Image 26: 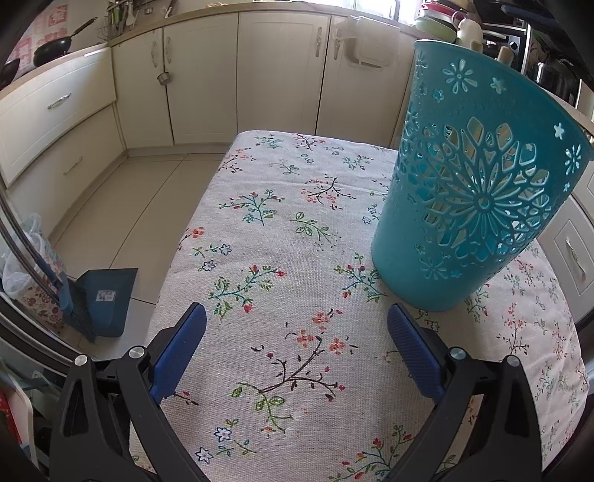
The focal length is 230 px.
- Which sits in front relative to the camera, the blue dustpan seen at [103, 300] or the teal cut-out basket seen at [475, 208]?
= teal cut-out basket
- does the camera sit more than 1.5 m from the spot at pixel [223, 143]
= no
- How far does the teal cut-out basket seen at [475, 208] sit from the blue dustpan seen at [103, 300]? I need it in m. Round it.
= 0.80
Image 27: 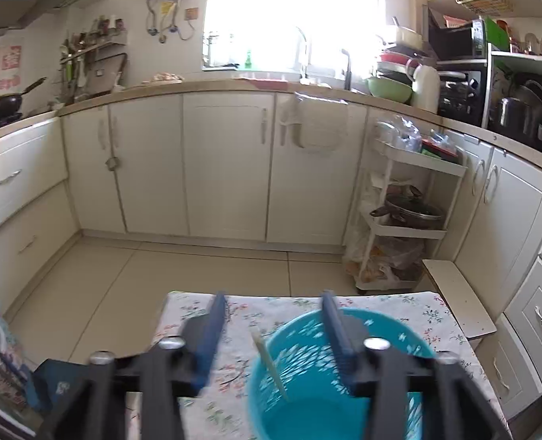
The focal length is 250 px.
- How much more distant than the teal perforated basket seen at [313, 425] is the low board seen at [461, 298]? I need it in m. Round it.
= 0.40
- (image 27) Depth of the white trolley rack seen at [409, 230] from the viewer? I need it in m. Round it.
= 0.79
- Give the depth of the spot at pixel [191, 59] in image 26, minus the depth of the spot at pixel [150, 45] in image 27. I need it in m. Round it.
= -0.42
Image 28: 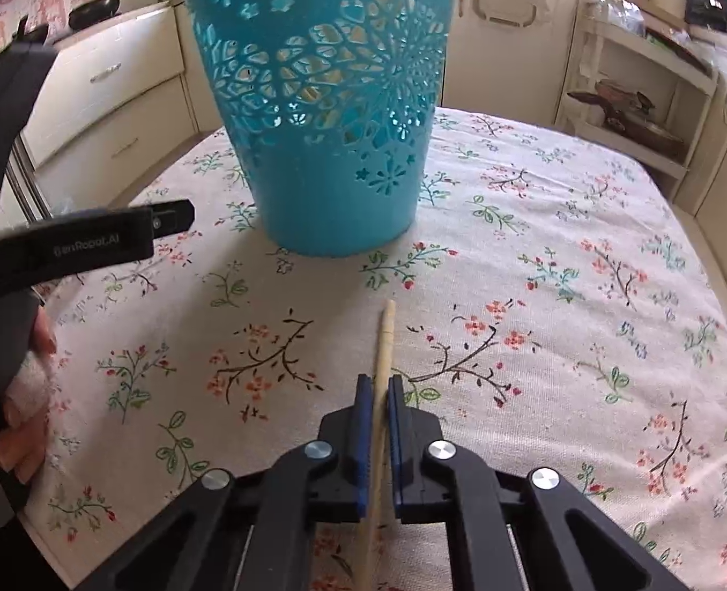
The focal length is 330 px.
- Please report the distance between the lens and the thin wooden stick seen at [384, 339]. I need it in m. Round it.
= 0.14
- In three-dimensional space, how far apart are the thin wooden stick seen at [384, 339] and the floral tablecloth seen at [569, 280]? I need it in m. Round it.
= 0.11
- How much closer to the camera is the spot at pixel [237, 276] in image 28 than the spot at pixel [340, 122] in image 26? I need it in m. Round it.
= 0.74
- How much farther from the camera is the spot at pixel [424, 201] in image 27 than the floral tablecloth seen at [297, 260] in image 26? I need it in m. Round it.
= 0.76
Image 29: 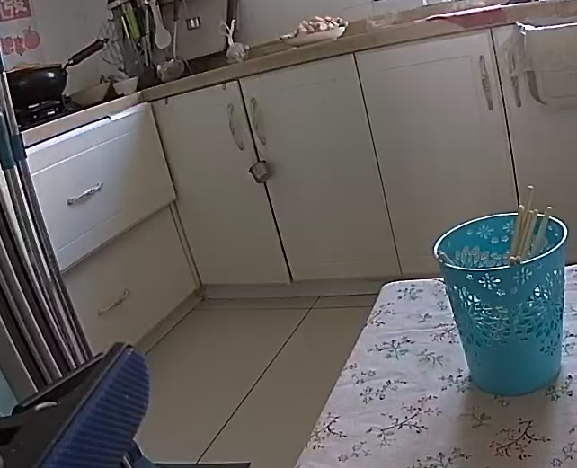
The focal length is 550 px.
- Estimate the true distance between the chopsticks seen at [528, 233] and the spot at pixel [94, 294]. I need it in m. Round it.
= 1.27
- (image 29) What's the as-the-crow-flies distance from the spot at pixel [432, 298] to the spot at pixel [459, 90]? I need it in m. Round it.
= 0.77
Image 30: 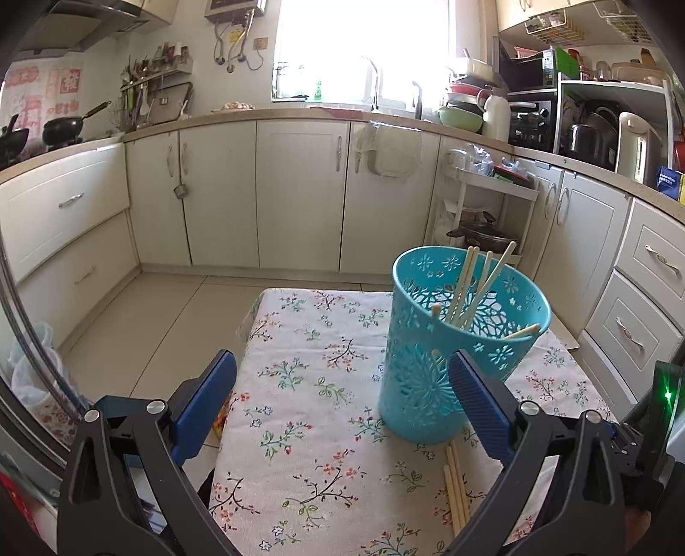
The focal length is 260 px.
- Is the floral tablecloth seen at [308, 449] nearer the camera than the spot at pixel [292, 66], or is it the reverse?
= floral tablecloth seen at [308, 449]
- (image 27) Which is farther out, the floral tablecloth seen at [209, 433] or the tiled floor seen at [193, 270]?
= tiled floor
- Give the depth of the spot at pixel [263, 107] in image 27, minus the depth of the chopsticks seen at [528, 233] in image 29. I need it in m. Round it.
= 0.33
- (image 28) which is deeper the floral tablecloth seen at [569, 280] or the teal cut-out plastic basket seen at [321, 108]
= floral tablecloth
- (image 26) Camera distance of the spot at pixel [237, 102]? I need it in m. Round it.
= 0.86
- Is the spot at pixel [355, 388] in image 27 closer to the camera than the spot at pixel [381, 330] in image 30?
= yes
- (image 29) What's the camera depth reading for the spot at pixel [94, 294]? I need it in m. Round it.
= 1.50
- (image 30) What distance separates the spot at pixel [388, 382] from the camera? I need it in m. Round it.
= 0.21
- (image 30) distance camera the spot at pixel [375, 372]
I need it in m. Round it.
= 0.29
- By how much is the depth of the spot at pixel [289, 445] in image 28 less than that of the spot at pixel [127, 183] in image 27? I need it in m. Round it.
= 0.89
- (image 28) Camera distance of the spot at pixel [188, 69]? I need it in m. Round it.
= 1.02
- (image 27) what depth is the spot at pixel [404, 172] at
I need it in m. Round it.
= 0.91
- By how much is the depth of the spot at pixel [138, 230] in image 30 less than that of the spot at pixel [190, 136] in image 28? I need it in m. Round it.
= 0.21
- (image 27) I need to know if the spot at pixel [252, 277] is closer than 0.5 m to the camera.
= no
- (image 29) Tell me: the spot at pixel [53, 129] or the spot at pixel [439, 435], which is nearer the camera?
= spot at pixel [439, 435]
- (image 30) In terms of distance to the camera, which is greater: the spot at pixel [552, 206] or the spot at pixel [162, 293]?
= spot at pixel [162, 293]
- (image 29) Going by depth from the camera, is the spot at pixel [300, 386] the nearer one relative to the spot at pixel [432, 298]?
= no
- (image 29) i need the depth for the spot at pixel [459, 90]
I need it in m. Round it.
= 1.31
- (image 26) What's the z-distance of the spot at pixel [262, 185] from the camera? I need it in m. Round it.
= 0.22
